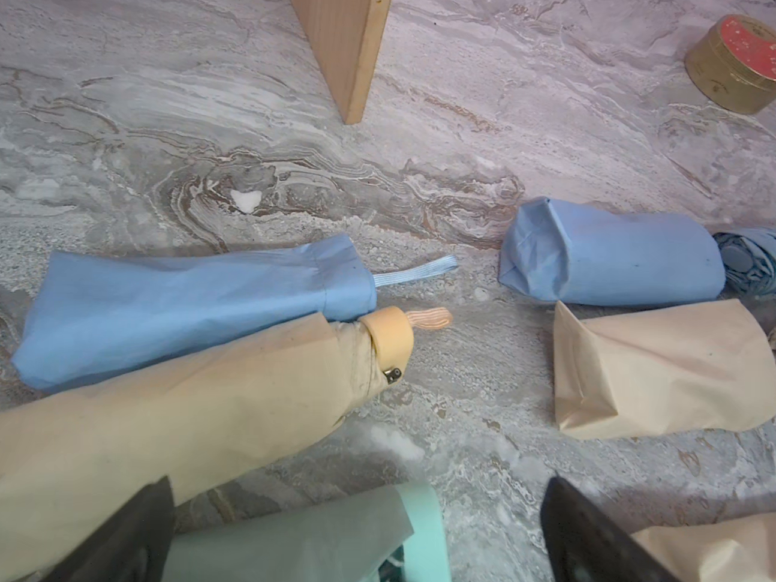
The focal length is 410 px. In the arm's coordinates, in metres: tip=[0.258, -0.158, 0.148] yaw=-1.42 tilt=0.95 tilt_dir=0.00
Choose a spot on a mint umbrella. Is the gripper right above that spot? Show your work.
Mint umbrella: pixel (296, 566)
Spot straight below the gripper: (303, 491)
Offset right in the image ~ -0.007 m
Offset up in the image ~ -0.023 m
Image right, in the arm's axes = (cos(yaw), sin(yaw)) = (cos(-1.42), sin(-1.42)) = (0.150, -0.989)
Image up, in the arm's axes = (-sin(yaw), cos(yaw)) = (0.989, 0.150)
Move = offset right * image right + offset up * image up = -0.007 * (0.150, -0.989) + (-0.023) * (0.989, 0.150) = (-0.024, 0.003) m
Goal = tip + move = (0.258, -0.158) + (-0.024, 0.003) = (0.234, -0.155) m
Length of the move = sqrt((-0.024)**2 + 0.003**2) = 0.024 m
Lined up (within 0.02 m)? 0.024 >= 0.02, so no
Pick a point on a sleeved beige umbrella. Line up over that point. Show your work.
Sleeved beige umbrella: pixel (158, 434)
Spot straight below the gripper: (303, 491)
Offset right in the image ~ -0.065 m
Offset up in the image ~ 0.020 m
Image right, in the arm's axes = (cos(yaw), sin(yaw)) = (cos(-1.42), sin(-1.42)) = (0.150, -0.989)
Image up, in the arm's axes = (-sin(yaw), cos(yaw)) = (0.989, 0.150)
Move = offset right * image right + offset up * image up = -0.065 * (0.150, -0.989) + 0.020 * (0.989, 0.150) = (0.010, 0.067) m
Goal = tip + move = (0.258, -0.158) + (0.010, 0.067) = (0.268, -0.091) m
Length of the move = sqrt(0.010**2 + 0.067**2) = 0.068 m
Lined up before moving (within 0.02 m)? 0.068 >= 0.02, so no
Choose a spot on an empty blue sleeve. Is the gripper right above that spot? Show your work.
Empty blue sleeve: pixel (608, 266)
Spot straight below the gripper: (303, 491)
Offset right in the image ~ 0.182 m
Offset up in the image ~ 0.121 m
Image right, in the arm's axes = (cos(yaw), sin(yaw)) = (cos(-1.42), sin(-1.42)) = (0.150, -0.989)
Image up, in the arm's axes = (-sin(yaw), cos(yaw)) = (0.989, 0.150)
Move = offset right * image right + offset up * image up = 0.182 * (0.150, -0.989) + 0.121 * (0.989, 0.150) = (0.147, -0.162) m
Goal = tip + move = (0.258, -0.158) + (0.147, -0.162) = (0.405, -0.320) m
Length of the move = sqrt(0.147**2 + (-0.162)**2) = 0.219 m
Lined up (within 0.02 m)? 0.219 >= 0.02, so no
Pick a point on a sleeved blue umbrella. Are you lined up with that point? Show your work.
Sleeved blue umbrella: pixel (191, 317)
Spot straight below the gripper: (303, 491)
Offset right in the image ~ -0.061 m
Offset up in the image ~ 0.069 m
Image right, in the arm's axes = (cos(yaw), sin(yaw)) = (cos(-1.42), sin(-1.42)) = (0.150, -0.989)
Image up, in the arm's axes = (-sin(yaw), cos(yaw)) = (0.989, 0.150)
Move = offset right * image right + offset up * image up = -0.061 * (0.150, -0.989) + 0.069 * (0.989, 0.150) = (0.059, 0.071) m
Goal = tip + move = (0.258, -0.158) + (0.059, 0.071) = (0.317, -0.087) m
Length of the move = sqrt(0.059**2 + 0.071**2) = 0.092 m
Lined up (within 0.02 m)? 0.092 >= 0.02, so no
